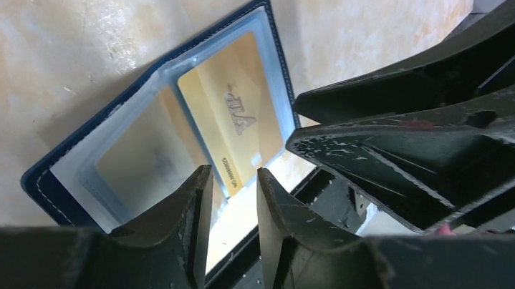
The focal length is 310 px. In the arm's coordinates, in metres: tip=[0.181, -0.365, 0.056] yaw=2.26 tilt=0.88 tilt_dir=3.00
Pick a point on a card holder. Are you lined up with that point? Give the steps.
Card holder: pixel (203, 112)
Where the gripper would land if it went straight down: (199, 159)
Gap right in the picture ~ 0.002 m
Gap up in the picture ~ 0.027 m
Picture right, in the arm's axes = (cos(yaw), sin(yaw)) = (cos(2.26), sin(2.26)) = (-0.636, 0.772)
Picture up, in the arm's axes = (-sin(yaw), cos(yaw)) = (-0.772, -0.636)
Move = gap right * picture right + gap up * picture up = 0.002 * (-0.636, 0.772) + 0.027 * (-0.772, -0.636) = (-0.022, -0.016) m
Target = tip + move = (0.181, -0.365) + (-0.022, -0.016) = (0.159, -0.381) m
Distance to move = sqrt((-0.022)**2 + (-0.016)**2) = 0.027 m
Lined up (within 0.02 m)? 0.027 >= 0.02, so no
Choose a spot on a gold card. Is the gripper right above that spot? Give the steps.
Gold card: pixel (223, 89)
Where the gripper would land if it went straight down: (199, 159)
Gap right in the picture ~ 0.016 m
Gap up in the picture ~ 0.037 m
Picture right, in the arm's axes = (cos(yaw), sin(yaw)) = (cos(2.26), sin(2.26)) = (-0.636, 0.772)
Picture up, in the arm's axes = (-sin(yaw), cos(yaw)) = (-0.772, -0.636)
Move = gap right * picture right + gap up * picture up = 0.016 * (-0.636, 0.772) + 0.037 * (-0.772, -0.636) = (-0.039, -0.011) m
Target = tip + move = (0.181, -0.365) + (-0.039, -0.011) = (0.142, -0.376) m
Distance to move = sqrt((-0.039)**2 + (-0.011)**2) = 0.041 m
Lined up (within 0.02 m)? 0.041 >= 0.02, so no
